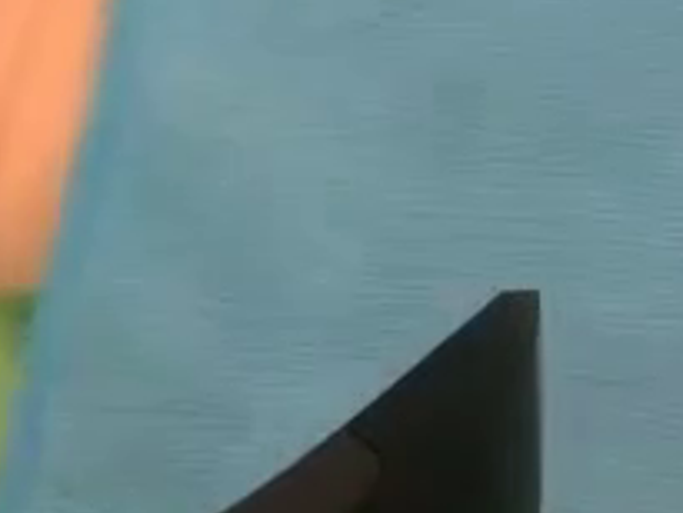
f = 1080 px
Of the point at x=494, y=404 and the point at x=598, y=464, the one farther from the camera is the point at x=598, y=464.
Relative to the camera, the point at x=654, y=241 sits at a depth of 0.177 m.
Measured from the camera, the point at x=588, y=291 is 0.180 m away.
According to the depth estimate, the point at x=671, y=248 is 0.176 m from the camera.
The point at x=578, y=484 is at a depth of 0.181 m.
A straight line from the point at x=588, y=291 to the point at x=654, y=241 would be 0.014 m long.
